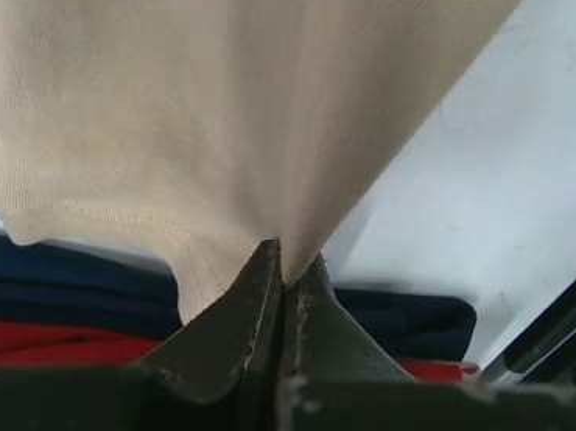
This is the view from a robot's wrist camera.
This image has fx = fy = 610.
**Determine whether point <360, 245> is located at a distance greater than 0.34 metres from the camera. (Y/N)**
N.

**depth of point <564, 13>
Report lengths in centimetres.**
Close to 13.1 centimetres.

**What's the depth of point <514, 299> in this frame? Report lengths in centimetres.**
21.1 centimetres.

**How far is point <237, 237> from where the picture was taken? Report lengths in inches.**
Close to 7.2 inches.

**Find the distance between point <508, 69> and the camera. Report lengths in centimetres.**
14.3 centimetres, roughly.

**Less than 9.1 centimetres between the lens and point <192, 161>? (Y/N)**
N.

